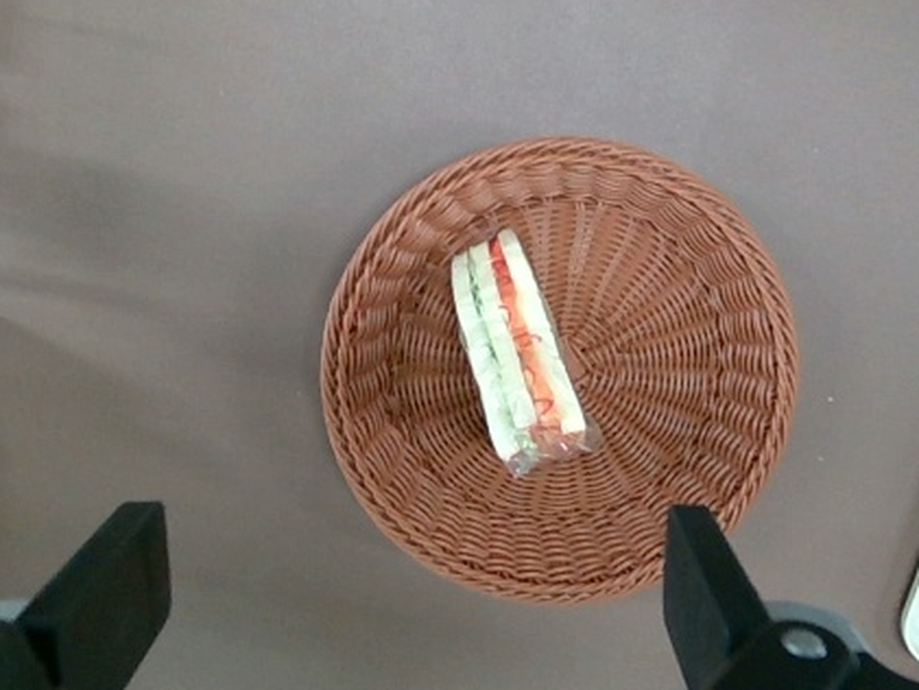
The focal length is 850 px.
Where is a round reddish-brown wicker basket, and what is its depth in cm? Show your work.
Pixel: (699, 256)
Edge pixels: (321, 370), (797, 370)
Size in pixels = 797 − 321 = 476 px
True size ≈ 29.2 cm
Depth = focal length × true size / size in pixels = 850 × 29.2 / 476 = 52.1 cm
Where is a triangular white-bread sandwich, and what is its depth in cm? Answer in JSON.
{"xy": [520, 354], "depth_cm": 47.2}
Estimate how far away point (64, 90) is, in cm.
54.1
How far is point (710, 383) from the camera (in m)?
0.561
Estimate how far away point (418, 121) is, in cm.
55.0
